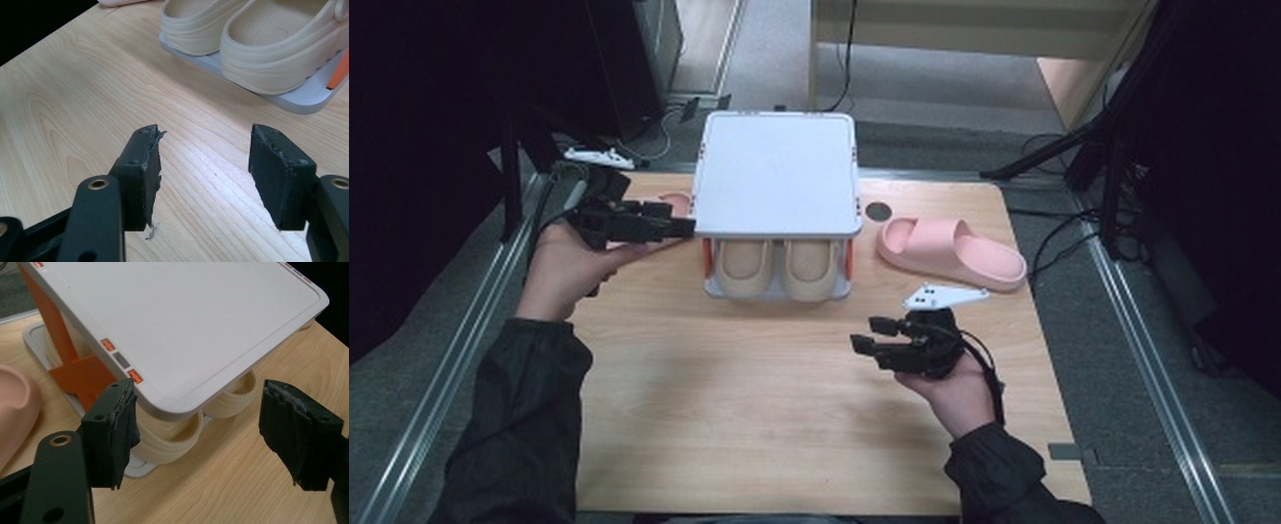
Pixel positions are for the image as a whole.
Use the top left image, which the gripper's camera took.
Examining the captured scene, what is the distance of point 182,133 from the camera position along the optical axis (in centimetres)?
24.4

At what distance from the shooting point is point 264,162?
0.284 feet

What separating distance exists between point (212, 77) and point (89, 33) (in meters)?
0.28

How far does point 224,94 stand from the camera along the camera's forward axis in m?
0.26

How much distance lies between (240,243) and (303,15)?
22.4cm

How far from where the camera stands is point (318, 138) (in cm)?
19.8

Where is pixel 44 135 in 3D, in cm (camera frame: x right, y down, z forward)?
(-16.4, 0.6, 30.7)

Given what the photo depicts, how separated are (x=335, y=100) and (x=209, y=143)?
0.411ft

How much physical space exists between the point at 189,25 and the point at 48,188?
0.23m

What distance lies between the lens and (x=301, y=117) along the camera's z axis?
0.21 metres

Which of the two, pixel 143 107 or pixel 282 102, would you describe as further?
pixel 143 107

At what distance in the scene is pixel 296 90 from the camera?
22.0 cm

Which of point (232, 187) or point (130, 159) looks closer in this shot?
point (130, 159)

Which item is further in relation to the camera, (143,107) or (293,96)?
(143,107)

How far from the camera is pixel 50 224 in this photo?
6.6 centimetres

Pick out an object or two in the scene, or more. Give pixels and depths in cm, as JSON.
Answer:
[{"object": "clogs", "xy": [277, 44], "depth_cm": 18.6}]

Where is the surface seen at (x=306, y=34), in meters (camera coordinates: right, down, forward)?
(0.107, -0.079, 0.187)

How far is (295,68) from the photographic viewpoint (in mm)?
199
